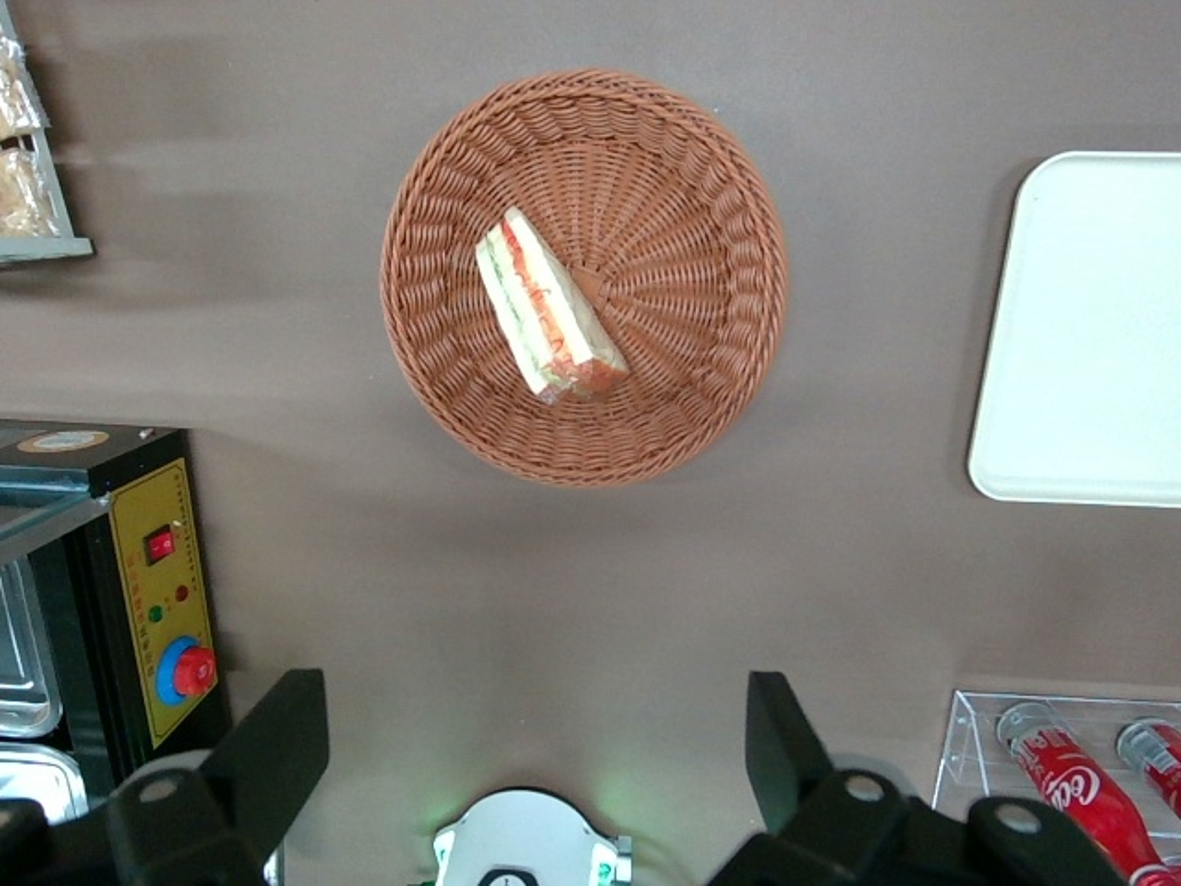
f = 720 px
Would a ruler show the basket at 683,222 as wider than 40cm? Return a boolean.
False
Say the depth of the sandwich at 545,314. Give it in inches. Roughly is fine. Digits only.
19
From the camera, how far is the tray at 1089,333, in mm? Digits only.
546
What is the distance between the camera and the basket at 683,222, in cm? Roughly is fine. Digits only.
54
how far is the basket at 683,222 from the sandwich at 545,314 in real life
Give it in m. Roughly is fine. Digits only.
0.14
